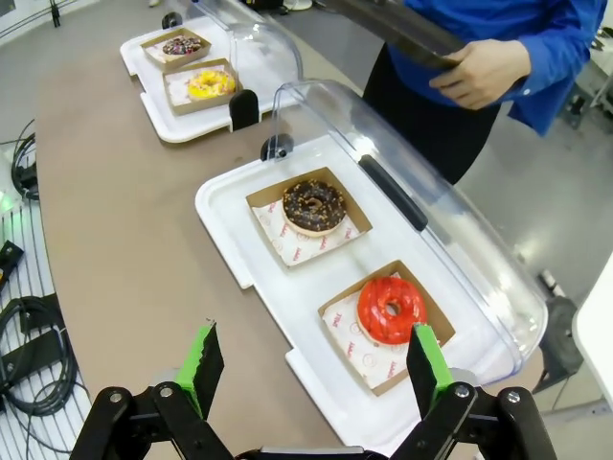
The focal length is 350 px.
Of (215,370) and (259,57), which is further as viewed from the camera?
(259,57)

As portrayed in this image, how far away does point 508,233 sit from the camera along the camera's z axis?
172.6cm

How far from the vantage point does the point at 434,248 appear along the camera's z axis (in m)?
0.299

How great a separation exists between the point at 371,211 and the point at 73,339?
0.483 meters

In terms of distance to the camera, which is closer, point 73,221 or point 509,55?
point 509,55

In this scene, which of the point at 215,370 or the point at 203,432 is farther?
the point at 215,370

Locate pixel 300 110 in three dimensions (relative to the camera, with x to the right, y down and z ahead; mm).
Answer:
(-8, -163, 427)

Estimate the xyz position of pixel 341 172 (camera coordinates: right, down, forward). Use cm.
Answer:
(5.8, -10.9, 57.1)

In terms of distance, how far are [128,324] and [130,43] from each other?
2.329 feet

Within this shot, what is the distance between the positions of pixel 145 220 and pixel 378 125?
1.190 feet

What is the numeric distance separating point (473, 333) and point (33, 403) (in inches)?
29.81

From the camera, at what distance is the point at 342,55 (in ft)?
7.814

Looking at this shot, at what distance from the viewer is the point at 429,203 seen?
1.039ft

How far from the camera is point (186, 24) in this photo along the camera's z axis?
2.513ft

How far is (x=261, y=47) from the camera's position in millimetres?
517

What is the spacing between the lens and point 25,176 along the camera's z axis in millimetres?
638

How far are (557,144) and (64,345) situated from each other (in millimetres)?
3241

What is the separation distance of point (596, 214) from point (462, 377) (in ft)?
9.288

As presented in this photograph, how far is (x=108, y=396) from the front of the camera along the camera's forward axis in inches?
3.35

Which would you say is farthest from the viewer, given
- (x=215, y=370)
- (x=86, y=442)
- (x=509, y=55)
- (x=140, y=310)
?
(x=140, y=310)

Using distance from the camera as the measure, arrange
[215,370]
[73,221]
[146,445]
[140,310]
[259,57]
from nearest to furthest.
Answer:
1. [146,445]
2. [215,370]
3. [140,310]
4. [73,221]
5. [259,57]

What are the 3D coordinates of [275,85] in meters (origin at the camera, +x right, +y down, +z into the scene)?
(-0.060, -0.289, 0.619)

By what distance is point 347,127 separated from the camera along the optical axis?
364 millimetres
